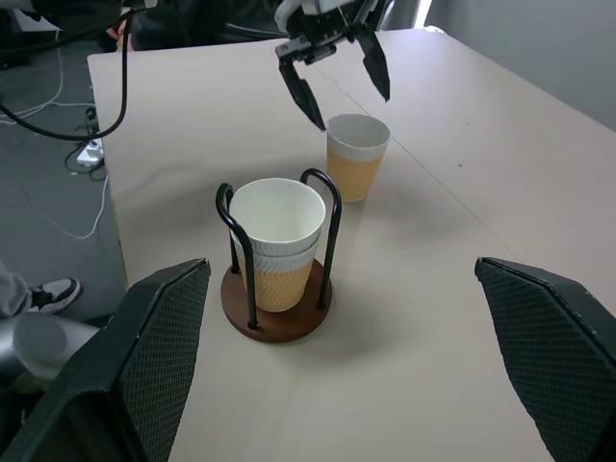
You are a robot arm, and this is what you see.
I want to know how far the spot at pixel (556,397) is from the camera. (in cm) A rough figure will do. 7 cm.
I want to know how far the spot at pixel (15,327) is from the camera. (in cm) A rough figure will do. 40 cm.
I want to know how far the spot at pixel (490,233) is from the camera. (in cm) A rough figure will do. 44 cm.
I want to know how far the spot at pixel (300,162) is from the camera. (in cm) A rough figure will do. 49 cm.
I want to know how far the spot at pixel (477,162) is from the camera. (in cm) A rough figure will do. 54 cm.
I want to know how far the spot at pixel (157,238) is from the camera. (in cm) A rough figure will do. 39 cm.
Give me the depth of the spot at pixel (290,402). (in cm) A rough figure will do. 29 cm.
